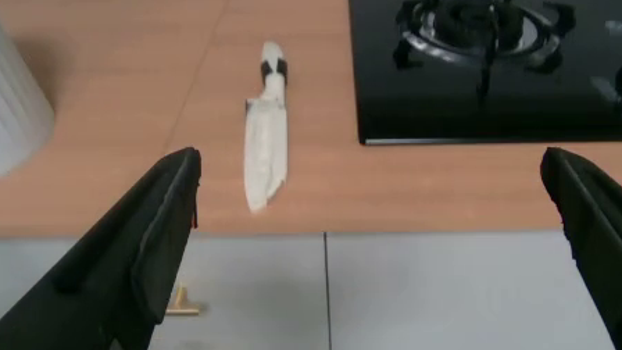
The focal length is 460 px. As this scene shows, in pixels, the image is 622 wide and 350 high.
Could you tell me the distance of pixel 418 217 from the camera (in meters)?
0.42

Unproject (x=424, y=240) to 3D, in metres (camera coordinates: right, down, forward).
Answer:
(0.110, 0.063, 0.433)

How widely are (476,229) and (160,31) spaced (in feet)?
1.67

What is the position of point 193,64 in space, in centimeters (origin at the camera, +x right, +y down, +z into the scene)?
(-14.9, -14.2, 59.4)

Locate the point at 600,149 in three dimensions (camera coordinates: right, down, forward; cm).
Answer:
(30.9, -2.7, 46.2)

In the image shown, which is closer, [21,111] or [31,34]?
[21,111]

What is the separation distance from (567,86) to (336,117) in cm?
28.9

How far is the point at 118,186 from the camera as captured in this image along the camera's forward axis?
45.2 cm

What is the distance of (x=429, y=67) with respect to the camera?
563 mm

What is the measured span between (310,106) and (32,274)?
0.35 m

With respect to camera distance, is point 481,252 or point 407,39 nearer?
point 481,252

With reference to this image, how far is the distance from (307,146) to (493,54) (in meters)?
0.29

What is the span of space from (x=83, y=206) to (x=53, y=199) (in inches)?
1.35

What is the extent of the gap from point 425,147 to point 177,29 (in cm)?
40.4

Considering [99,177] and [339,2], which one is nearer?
[99,177]

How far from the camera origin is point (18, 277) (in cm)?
50.5

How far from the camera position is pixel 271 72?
0.54 m

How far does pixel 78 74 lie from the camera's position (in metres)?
0.59

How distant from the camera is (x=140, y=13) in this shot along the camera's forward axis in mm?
693

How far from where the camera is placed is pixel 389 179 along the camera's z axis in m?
0.45

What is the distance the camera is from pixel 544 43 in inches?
23.46
